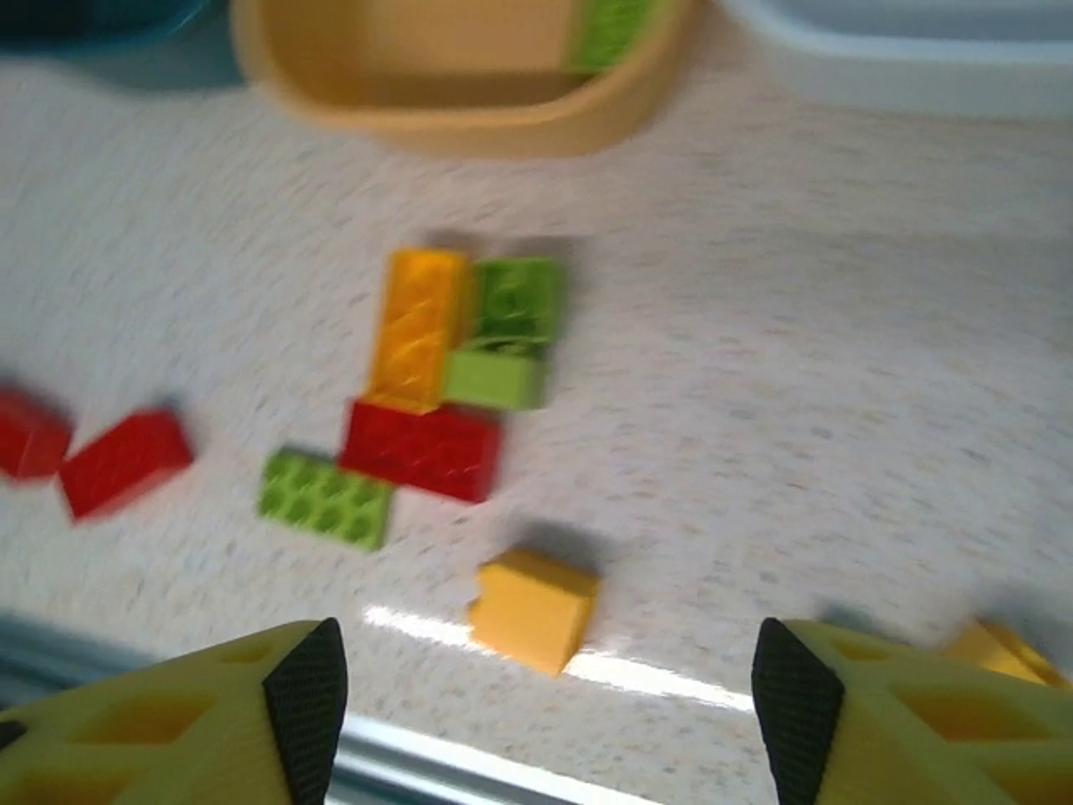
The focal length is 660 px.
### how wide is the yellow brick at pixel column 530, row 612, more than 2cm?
yes

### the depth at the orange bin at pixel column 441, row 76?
around 282mm

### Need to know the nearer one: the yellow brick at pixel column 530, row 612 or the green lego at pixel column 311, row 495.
the yellow brick

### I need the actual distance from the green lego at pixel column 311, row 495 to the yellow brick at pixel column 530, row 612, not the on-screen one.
around 118mm

